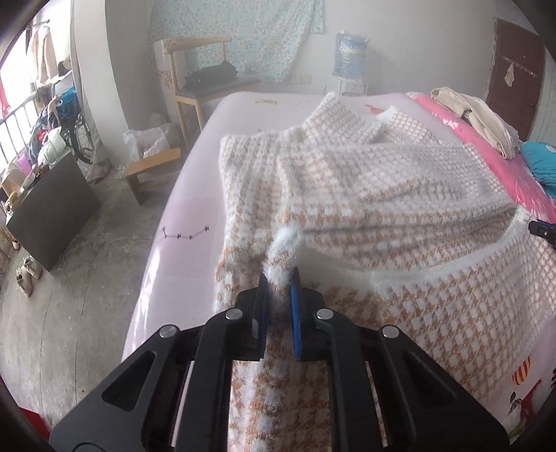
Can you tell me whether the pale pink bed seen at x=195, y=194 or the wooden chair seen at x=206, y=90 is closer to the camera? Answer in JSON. {"result": "pale pink bed"}
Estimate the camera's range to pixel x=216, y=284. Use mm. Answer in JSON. {"result_mm": 148}
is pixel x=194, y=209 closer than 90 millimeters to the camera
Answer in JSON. {"result": false}
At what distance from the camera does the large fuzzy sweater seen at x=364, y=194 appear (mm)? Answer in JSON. {"result_mm": 189}
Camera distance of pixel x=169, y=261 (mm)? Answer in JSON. {"result_mm": 180}
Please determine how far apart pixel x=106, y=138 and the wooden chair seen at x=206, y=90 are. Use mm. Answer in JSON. {"result_mm": 848}
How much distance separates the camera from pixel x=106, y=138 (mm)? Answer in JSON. {"result_mm": 1017}
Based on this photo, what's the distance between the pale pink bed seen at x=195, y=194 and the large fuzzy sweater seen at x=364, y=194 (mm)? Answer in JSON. {"result_mm": 187}
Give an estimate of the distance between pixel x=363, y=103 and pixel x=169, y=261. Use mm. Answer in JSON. {"result_mm": 592}
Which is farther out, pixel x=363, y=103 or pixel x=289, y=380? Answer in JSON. {"result": "pixel x=363, y=103"}
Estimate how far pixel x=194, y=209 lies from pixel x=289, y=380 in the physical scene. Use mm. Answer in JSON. {"result_mm": 191}
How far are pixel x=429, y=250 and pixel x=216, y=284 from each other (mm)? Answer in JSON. {"result_mm": 183}
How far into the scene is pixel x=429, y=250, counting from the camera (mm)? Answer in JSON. {"result_mm": 157}
